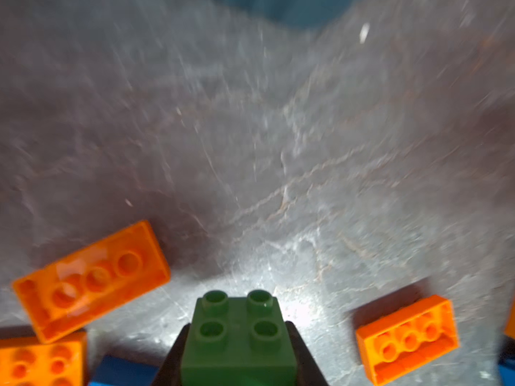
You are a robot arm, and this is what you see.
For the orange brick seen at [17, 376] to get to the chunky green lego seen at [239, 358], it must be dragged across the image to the right.
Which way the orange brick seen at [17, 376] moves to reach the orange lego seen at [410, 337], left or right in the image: right.
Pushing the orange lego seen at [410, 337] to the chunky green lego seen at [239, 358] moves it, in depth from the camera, closer
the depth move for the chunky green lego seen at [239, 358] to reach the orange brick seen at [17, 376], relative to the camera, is farther
